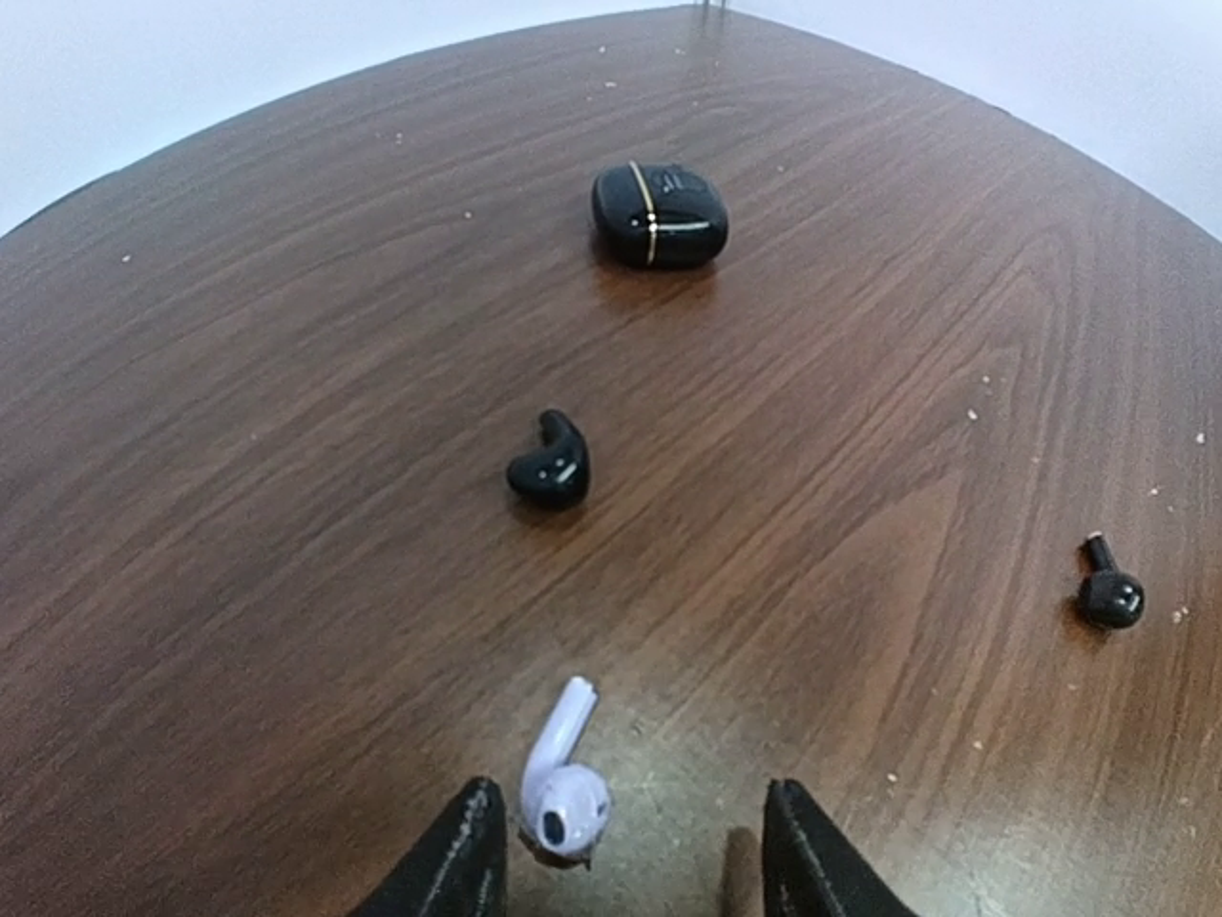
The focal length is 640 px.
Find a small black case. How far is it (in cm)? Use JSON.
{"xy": [659, 214], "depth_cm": 19.5}
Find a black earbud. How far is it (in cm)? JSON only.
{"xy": [548, 476], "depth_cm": 14.0}
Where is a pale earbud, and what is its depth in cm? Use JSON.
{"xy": [566, 797], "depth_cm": 9.7}
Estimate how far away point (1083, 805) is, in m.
0.11
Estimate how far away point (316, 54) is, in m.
0.34
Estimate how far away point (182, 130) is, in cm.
30.2
